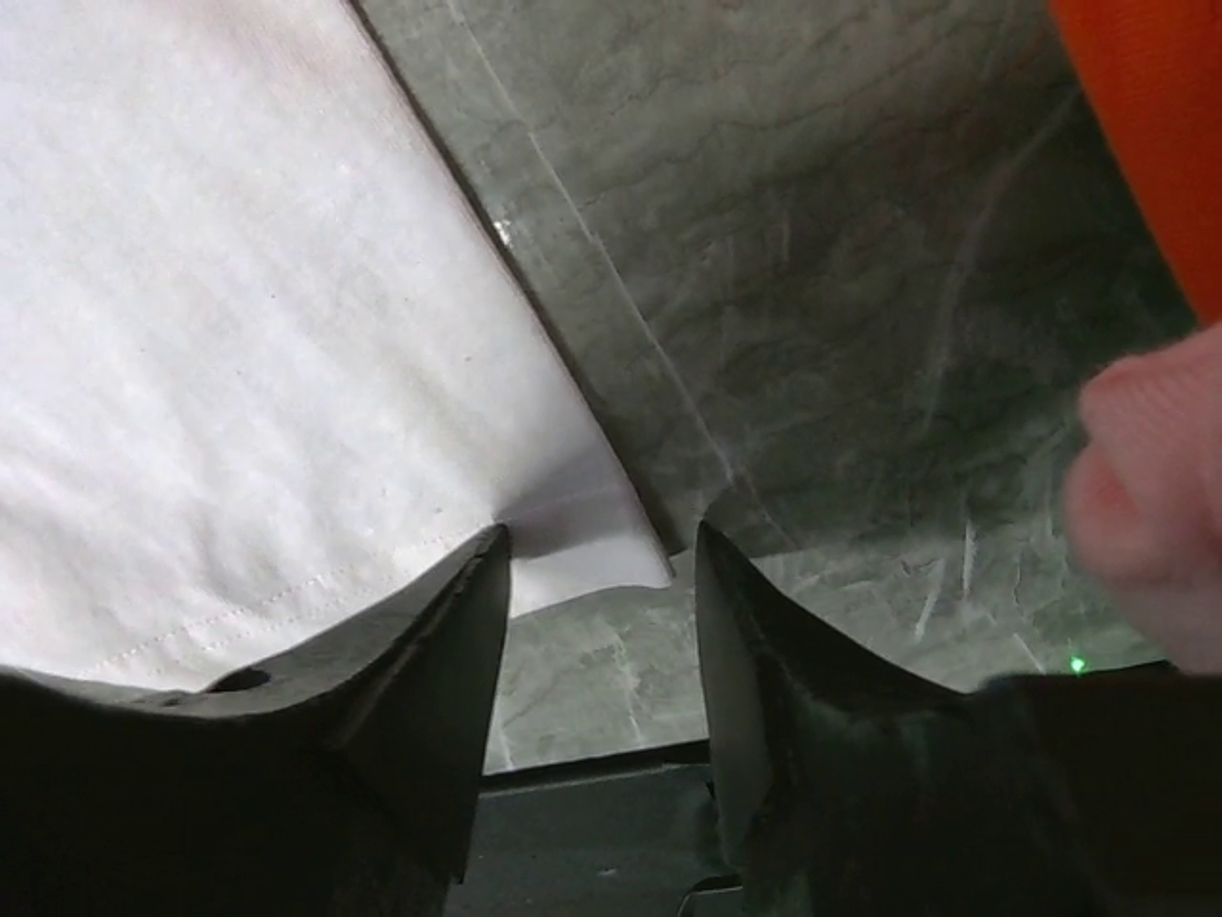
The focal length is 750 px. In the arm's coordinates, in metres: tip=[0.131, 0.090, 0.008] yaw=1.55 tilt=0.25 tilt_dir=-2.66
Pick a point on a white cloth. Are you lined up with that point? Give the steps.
White cloth: pixel (281, 377)
Spot straight below the gripper: (601, 540)
Error right in the picture ≈ -0.057 m
Error up in the picture ≈ 0.035 m
Picture right, in the arm's axes = (cos(yaw), sin(yaw)) = (cos(1.55), sin(1.55)) = (0.021, 1.000)
Picture up, in the arm's axes = (-sin(yaw), cos(yaw)) = (-1.000, 0.021)
Move = error right · picture right + error up · picture up = -0.057 · (0.021, 1.000) + 0.035 · (-1.000, 0.021) = (-0.036, -0.056) m
Target = tip + move = (0.131, 0.090) + (-0.036, -0.056) = (0.095, 0.034) m
Length of the move = √((-0.036)² + (-0.056)²) = 0.067 m
Lined up (within 0.02 m)? 0.067 ≥ 0.02, so no
